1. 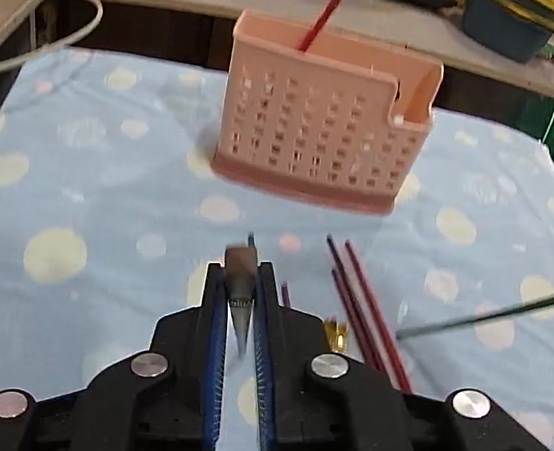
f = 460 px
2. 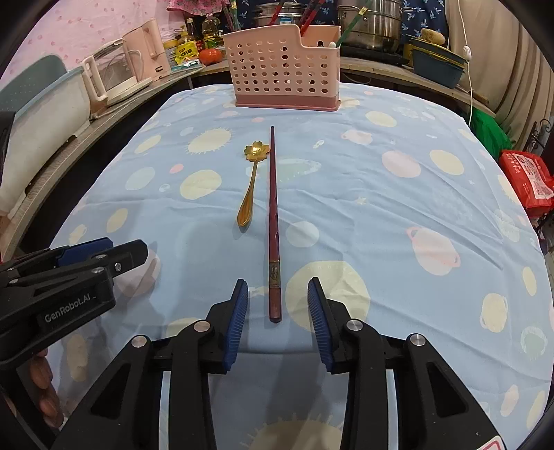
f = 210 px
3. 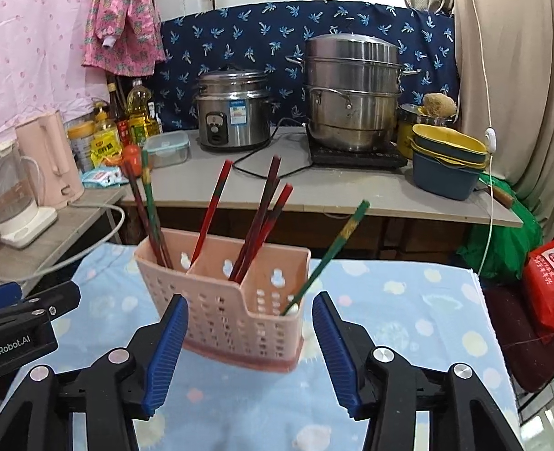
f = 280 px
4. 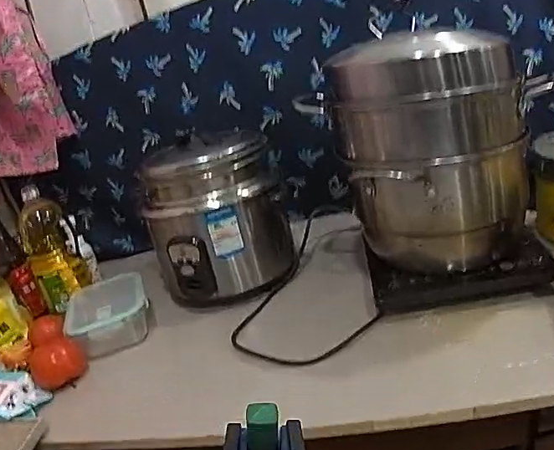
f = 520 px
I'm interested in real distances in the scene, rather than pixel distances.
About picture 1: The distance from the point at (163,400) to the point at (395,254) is 36.8 cm.
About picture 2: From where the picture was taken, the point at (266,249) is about 15.4 cm away.
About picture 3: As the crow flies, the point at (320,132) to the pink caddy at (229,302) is 64.3 cm.
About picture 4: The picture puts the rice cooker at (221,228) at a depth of 82.5 cm.
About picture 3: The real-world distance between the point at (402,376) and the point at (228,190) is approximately 63.4 cm.
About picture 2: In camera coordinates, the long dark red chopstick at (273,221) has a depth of 16.7 cm.
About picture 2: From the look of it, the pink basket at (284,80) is 27.4 cm from the camera.
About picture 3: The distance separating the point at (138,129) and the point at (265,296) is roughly 85.4 cm.
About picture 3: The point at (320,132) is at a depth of 78.1 cm.
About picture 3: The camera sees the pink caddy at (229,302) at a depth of 26.2 cm.
